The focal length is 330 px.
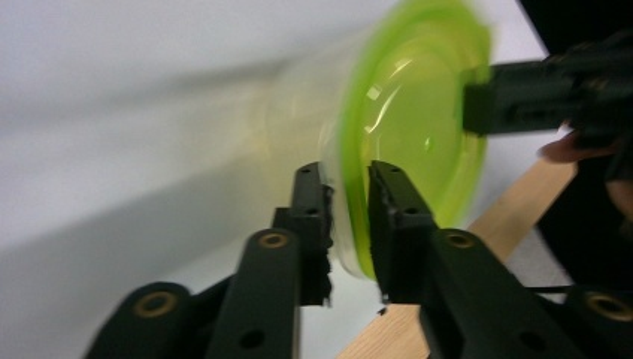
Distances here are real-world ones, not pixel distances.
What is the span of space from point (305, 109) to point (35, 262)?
5.27 inches

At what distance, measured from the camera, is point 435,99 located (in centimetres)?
15.2

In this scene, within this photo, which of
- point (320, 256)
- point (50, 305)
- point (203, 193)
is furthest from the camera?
point (203, 193)

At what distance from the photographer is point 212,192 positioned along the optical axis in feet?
0.472

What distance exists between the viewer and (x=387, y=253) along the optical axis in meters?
0.079

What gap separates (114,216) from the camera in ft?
0.400

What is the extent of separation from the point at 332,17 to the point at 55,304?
0.211 meters

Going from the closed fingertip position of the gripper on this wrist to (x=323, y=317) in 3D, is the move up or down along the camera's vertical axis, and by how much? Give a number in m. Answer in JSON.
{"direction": "down", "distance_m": 0.058}

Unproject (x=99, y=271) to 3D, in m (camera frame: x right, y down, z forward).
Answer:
(-0.078, 0.033, 0.115)

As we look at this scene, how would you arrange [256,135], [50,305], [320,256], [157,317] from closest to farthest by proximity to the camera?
[157,317], [320,256], [50,305], [256,135]

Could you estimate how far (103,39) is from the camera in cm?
13.7

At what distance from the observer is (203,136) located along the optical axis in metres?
0.149

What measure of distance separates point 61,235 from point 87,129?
41 mm

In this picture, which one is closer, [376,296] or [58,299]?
[58,299]

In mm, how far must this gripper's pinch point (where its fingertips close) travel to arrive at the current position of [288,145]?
67

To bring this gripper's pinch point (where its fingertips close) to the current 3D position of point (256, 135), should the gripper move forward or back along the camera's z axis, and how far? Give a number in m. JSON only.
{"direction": "forward", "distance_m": 0.049}

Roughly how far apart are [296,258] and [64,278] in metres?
0.094

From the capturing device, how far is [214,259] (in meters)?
0.136

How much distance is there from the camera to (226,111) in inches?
6.23

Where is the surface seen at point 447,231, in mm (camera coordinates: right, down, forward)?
(30, 12, 74)

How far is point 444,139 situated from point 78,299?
166 mm

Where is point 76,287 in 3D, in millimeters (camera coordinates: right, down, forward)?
(-82, 37, 110)

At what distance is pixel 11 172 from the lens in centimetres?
11.0

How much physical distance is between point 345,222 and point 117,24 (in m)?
0.132

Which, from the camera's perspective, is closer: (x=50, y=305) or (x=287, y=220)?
(x=287, y=220)

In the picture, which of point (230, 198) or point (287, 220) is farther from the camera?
point (230, 198)

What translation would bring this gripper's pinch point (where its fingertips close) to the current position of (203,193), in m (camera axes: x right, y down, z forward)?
(-0.059, -0.001, 0.028)
